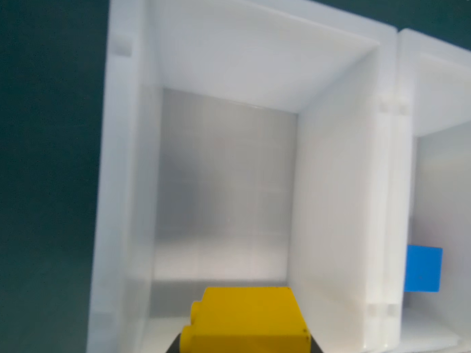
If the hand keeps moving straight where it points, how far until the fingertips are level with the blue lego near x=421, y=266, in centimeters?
Roughly 6.9 cm ahead of the tips.

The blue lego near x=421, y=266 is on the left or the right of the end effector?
Going by the photo, right.

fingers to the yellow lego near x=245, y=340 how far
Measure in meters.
Something like 0.025 m.

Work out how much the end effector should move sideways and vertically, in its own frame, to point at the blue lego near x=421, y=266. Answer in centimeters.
Shift 13.4 cm right and 2.7 cm down.

